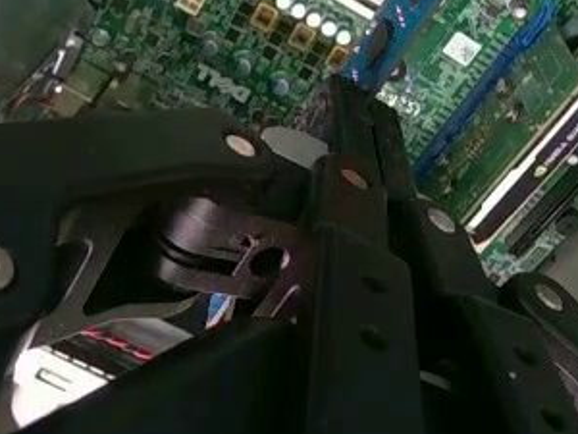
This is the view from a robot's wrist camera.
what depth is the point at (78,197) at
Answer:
about 8.9 cm
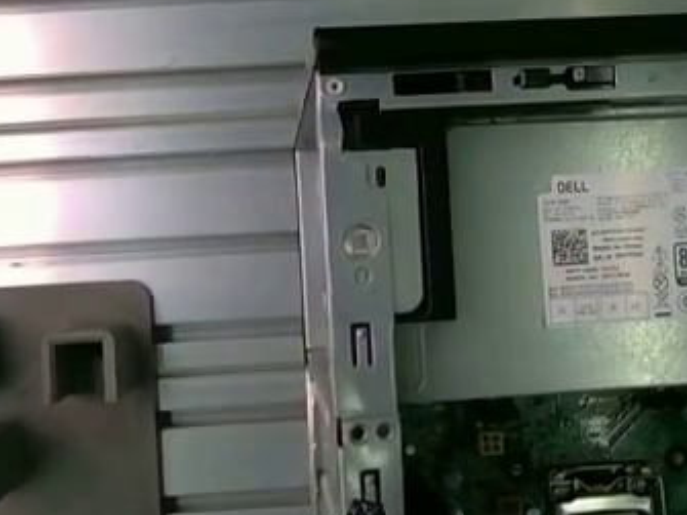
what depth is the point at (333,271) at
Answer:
about 21.1 cm
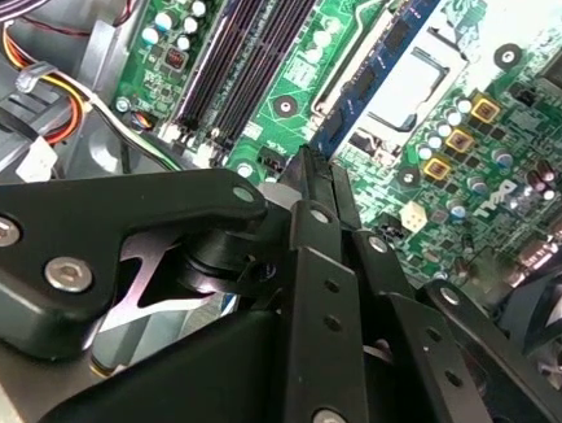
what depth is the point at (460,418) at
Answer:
about 7.6 cm
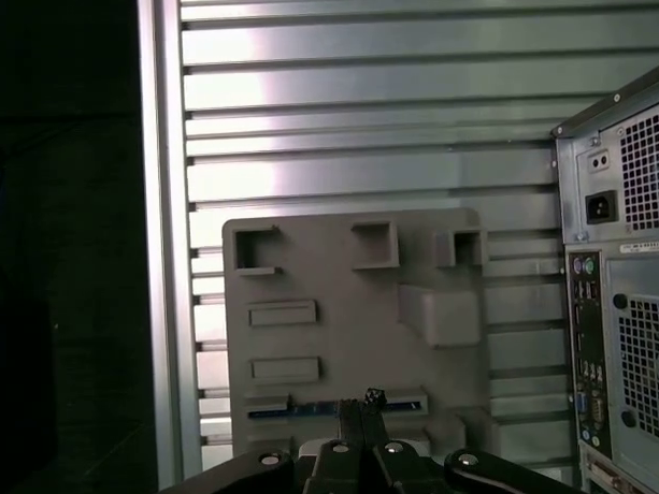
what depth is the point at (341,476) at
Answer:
about 9.6 cm
